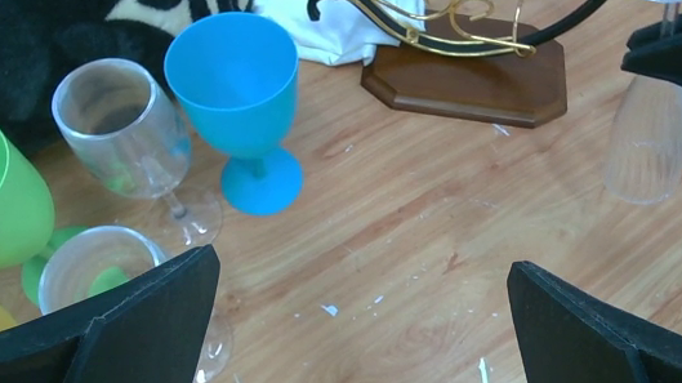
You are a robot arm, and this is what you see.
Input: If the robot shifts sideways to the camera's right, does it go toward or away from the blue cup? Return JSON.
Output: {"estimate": "away from"}
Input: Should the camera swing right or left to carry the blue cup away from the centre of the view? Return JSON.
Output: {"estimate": "right"}
